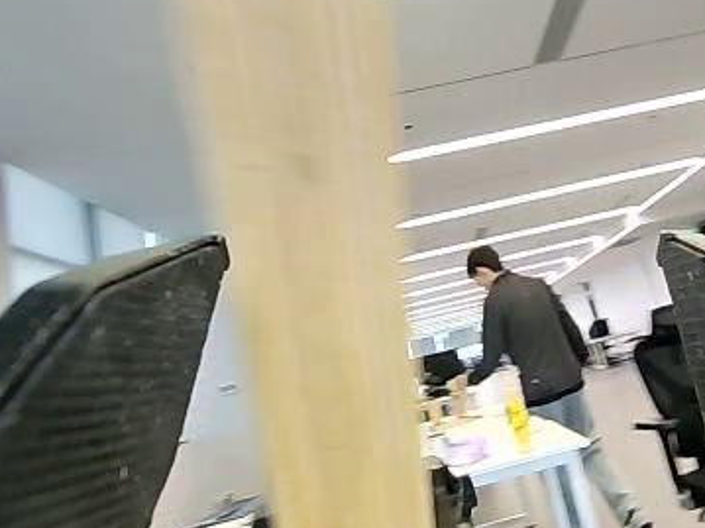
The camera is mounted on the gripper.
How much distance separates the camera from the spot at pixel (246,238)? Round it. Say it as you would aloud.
eleven centimetres
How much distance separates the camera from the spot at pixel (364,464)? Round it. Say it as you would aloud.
twelve centimetres
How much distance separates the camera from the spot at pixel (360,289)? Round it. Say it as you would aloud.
twelve centimetres
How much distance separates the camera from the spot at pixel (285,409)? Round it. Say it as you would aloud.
twelve centimetres
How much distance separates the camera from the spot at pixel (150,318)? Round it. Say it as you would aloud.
eight centimetres
